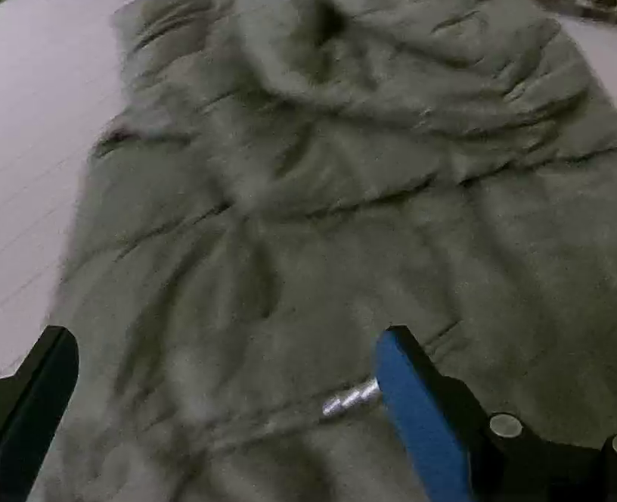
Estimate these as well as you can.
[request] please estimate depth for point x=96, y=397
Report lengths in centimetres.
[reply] I'd say 18.4 centimetres.
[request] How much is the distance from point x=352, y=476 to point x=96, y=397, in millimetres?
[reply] About 120 millimetres.
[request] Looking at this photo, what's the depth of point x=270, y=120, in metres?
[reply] Around 0.281 metres.
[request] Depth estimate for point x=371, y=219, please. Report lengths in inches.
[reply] It's roughly 10.9 inches from the lens.
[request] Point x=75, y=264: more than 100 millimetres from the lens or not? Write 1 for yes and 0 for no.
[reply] 1
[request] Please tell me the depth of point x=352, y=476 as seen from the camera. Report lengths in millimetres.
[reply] Approximately 192 millimetres.
